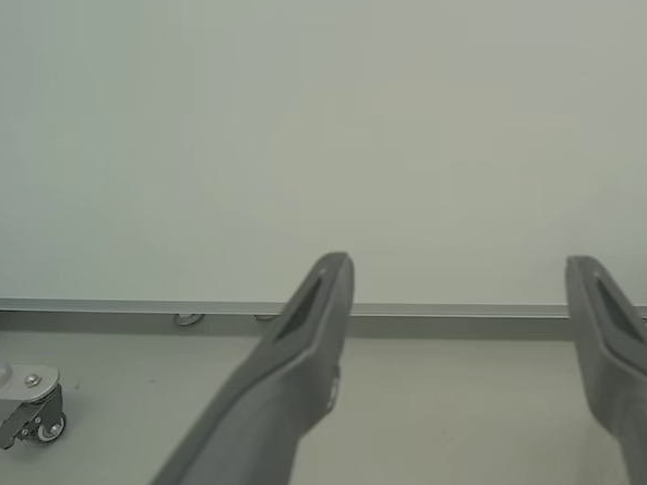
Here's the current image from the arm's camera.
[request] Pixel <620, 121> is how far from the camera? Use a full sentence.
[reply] The range from the camera to pixel <620, 121> is 16.8 inches.
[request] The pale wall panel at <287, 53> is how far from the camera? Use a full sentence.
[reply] The range from the camera to the pale wall panel at <287, 53> is 18.5 inches.
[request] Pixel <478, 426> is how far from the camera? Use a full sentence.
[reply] The range from the camera to pixel <478, 426> is 21.6 inches.
